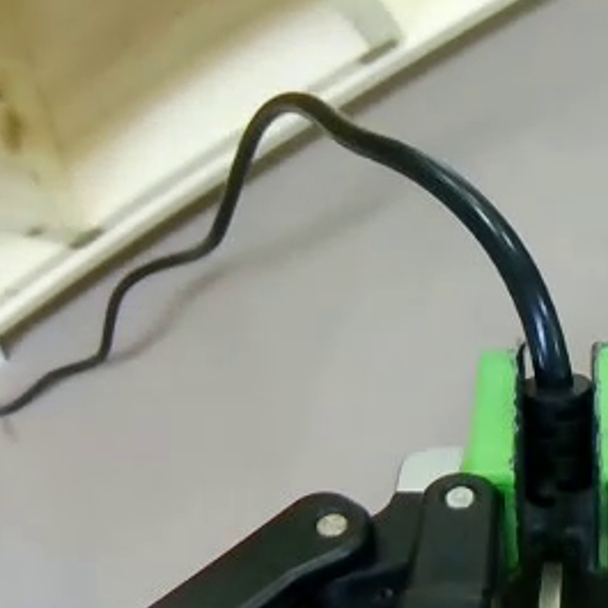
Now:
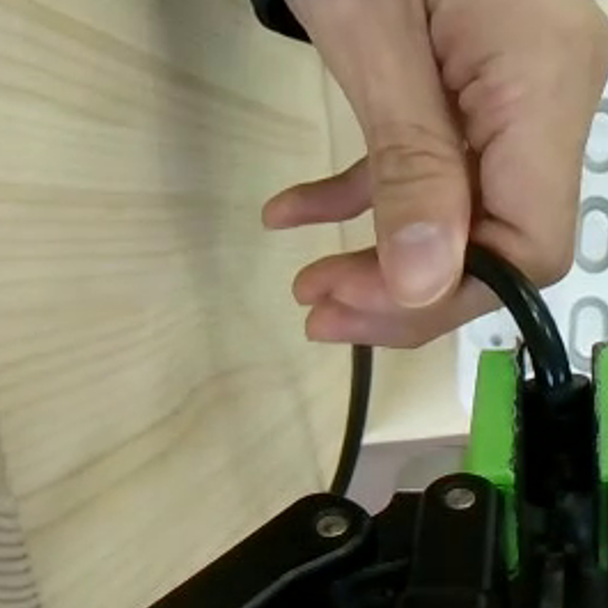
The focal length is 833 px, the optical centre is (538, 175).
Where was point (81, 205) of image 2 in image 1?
out of view
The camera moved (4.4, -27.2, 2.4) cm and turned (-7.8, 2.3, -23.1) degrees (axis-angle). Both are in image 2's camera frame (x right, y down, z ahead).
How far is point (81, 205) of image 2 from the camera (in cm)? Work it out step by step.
Same point in image 1: out of view, so can't triangulate
Depth by eye ≈ 15.4 cm
